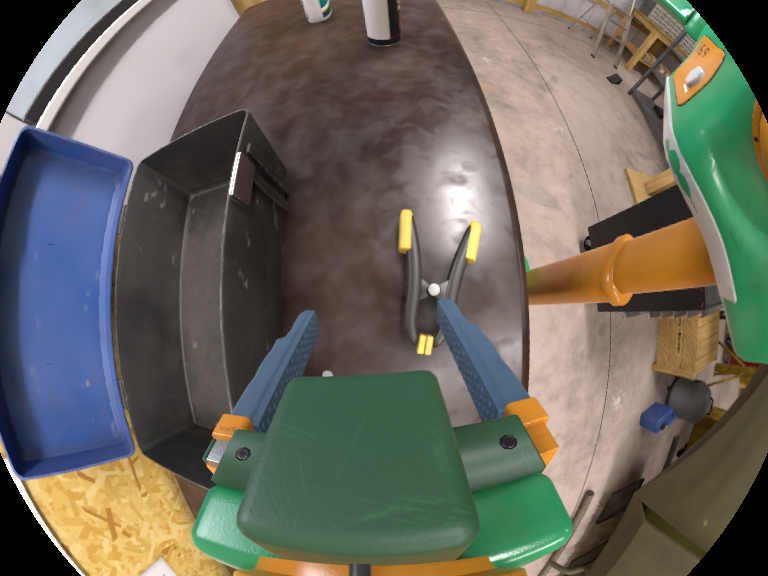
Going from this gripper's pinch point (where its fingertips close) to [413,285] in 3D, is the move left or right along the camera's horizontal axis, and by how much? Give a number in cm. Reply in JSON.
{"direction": "right", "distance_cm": 3.5}

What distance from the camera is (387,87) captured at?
0.308 m

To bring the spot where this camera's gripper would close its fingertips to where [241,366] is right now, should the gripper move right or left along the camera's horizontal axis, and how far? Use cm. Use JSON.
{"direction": "left", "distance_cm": 11.9}

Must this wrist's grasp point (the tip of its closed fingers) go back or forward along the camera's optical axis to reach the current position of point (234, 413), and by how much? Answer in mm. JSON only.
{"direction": "back", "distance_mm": 94}

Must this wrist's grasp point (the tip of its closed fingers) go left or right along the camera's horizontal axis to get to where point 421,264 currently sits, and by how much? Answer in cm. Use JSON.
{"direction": "right", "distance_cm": 4.4}

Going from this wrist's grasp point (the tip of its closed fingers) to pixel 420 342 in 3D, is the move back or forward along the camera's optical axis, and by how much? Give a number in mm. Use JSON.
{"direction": "forward", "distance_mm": 84}

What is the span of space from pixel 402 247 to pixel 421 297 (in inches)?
2.28

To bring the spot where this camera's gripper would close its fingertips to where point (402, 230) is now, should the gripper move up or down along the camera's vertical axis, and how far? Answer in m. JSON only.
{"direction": "up", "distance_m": 0.081}

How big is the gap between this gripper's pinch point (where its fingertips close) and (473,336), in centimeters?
7.1

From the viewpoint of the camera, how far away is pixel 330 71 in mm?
320

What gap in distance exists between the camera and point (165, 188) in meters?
0.258

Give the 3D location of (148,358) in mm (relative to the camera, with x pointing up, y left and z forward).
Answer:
(-96, 320, 226)

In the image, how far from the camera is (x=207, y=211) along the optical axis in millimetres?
308

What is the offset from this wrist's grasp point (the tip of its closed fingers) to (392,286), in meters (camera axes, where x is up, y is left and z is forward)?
(0.021, -0.014, 0.116)

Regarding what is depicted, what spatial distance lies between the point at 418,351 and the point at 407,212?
149 millimetres

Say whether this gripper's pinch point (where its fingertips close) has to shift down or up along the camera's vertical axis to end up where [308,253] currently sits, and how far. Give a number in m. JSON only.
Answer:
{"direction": "up", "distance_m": 0.061}

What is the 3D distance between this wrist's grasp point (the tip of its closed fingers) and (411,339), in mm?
99

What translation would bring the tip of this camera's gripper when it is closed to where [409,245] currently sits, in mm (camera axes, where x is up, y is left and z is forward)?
(64, -32, 95)

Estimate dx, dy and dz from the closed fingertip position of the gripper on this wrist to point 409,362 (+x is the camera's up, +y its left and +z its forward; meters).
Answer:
(-0.065, -0.034, 0.108)
